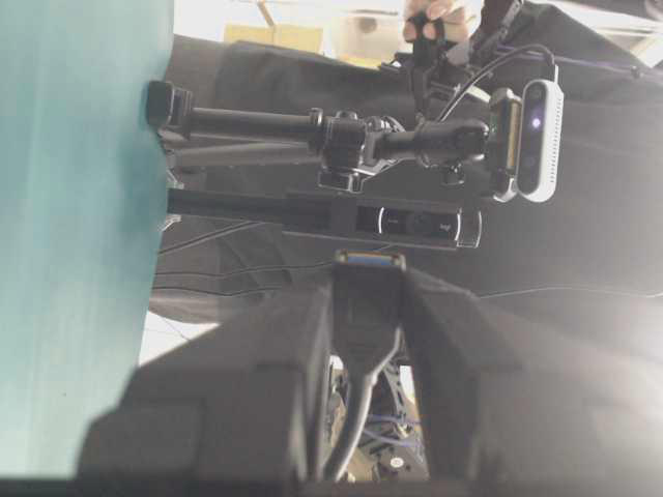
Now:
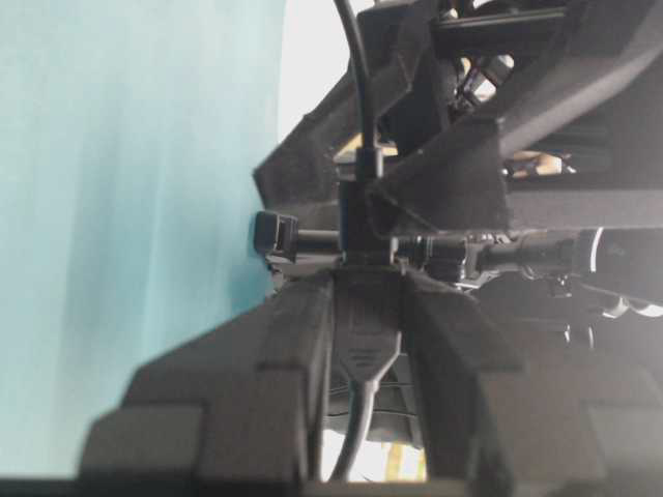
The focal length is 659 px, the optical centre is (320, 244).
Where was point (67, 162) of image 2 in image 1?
out of view
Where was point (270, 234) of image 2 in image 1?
[164, 106]
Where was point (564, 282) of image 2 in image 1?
[457, 169]
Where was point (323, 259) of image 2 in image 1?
[219, 139]
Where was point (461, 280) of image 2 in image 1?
[359, 165]
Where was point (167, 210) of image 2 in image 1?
[52, 61]
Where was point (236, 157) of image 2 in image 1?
[128, 17]
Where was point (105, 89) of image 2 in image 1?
out of view
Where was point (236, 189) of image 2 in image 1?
[128, 53]
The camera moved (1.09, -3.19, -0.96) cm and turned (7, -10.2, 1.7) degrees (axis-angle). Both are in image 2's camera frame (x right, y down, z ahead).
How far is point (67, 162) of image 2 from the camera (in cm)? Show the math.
Same point in image 1: out of view, so can't triangulate
Estimated depth ~ 32.2 cm
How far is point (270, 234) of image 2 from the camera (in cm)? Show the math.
Same point in image 1: (164, 106)
Lens distortion: small
With the camera's turn undone = (164, 106) rotated by (-7, 10.2, -1.7) degrees = (283, 194)
Parallax in y = 194 - 234 = -40 px
Pixels from centre = 194 - 244 = -50 px
Depth = (focal length * move down - pixels from centre * move ahead) / parallax = (659 * (-3.19) - (-50) * (-0.96)) / (-40) = (-2102.21 - 48) / (-40) = -2150.21 / (-40) = 53.8 cm
